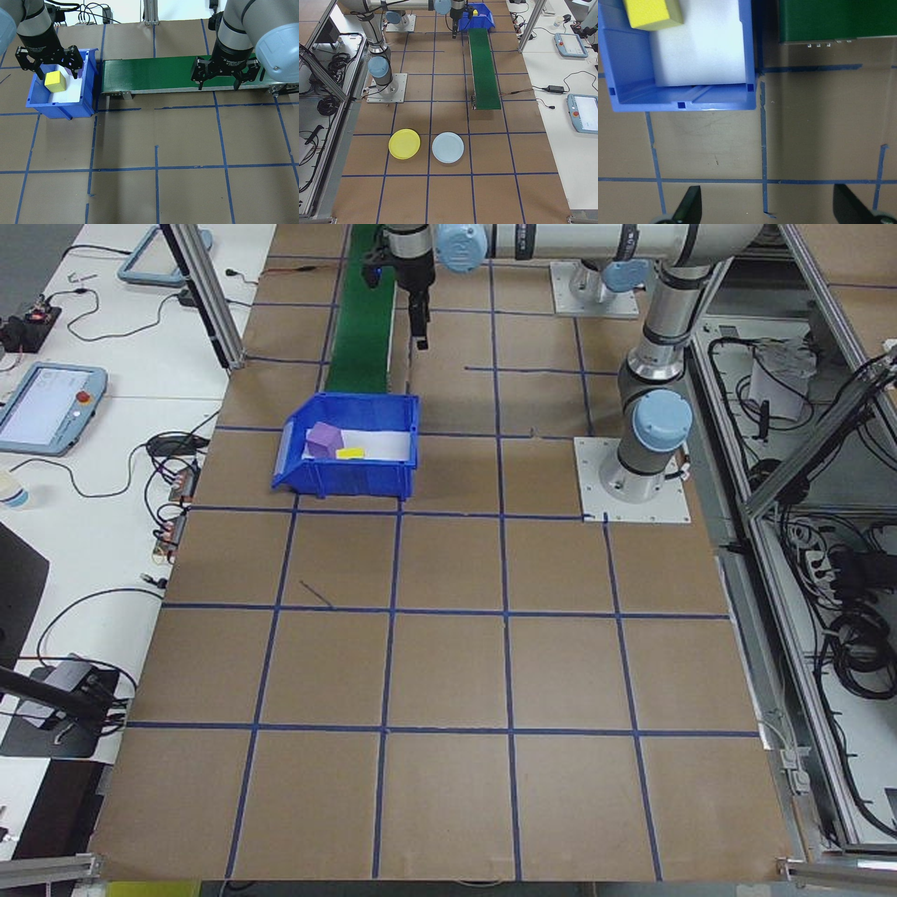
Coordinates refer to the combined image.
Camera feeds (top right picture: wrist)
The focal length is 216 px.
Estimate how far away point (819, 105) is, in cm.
41.9
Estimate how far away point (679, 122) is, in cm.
45.0
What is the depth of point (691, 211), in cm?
11.8
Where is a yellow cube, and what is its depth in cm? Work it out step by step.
Pixel: (651, 14)
Opposite edges: (627, 15), (681, 15)
Span in pixels = 681 - 627 = 54 px
Physical span ≈ 8.1 cm
Depth = focal length × physical span / span in pixels = 216 × 8.1 / 54 = 32.4 cm
